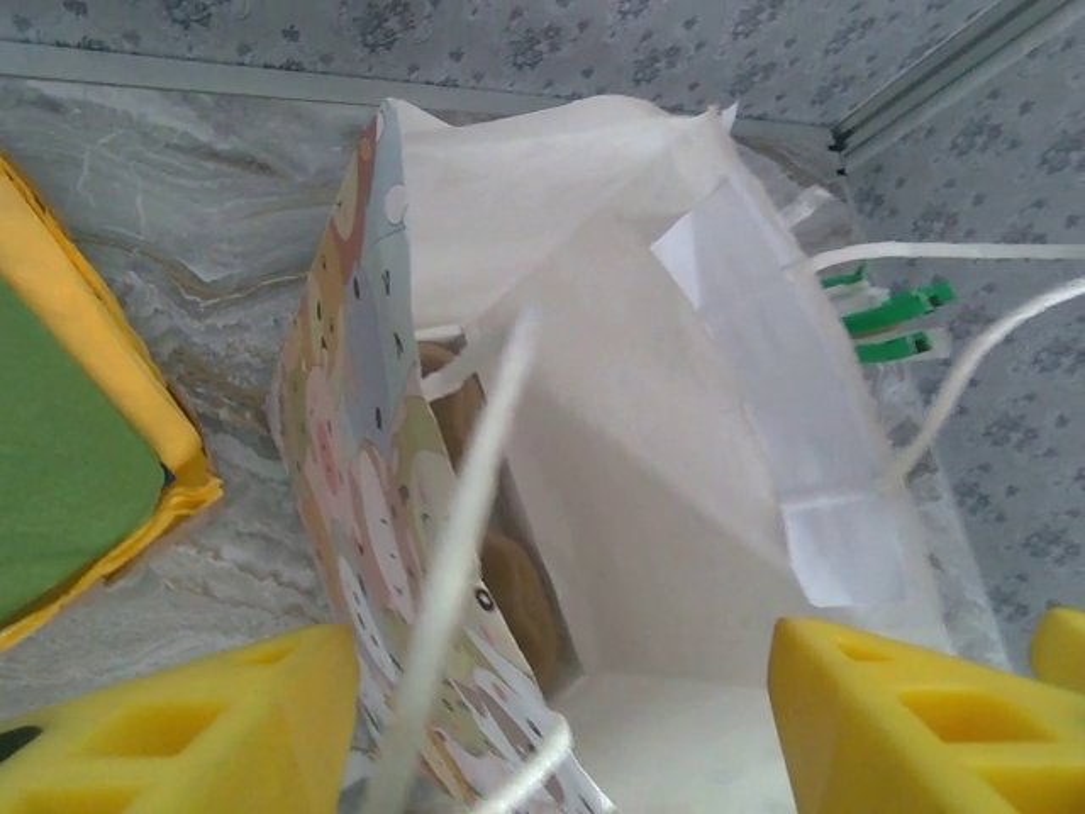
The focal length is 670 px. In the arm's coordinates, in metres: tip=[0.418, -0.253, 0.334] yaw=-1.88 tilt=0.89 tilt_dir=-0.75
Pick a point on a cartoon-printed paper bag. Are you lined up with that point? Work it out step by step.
Cartoon-printed paper bag: at (351, 416)
Spot straight below the gripper: (291, 642)
Gap right in the image ~ -0.014 m (measured in the arm's xy plane; from this camera angle, the point appears right of the landing spot)
Gap up in the image ~ 0.065 m
Image right, in the arm's axes = (cos(yaw), sin(yaw)) = (cos(-1.88), sin(-1.88)) = (-0.304, -0.953)
Image up, in the arm's axes = (-sin(yaw), cos(yaw)) = (0.953, -0.304)
Move = gap right * image right + gap up * image up = -0.014 * (-0.304, -0.953) + 0.065 * (0.953, -0.304) = (0.066, -0.006) m
Goal = tip + move = (0.418, -0.253) + (0.066, -0.006) = (0.484, -0.259) m
Length of the move = sqrt(0.066**2 + (-0.006)**2) = 0.066 m
Lined up (within 0.02 m)? 0.066 >= 0.02, so no
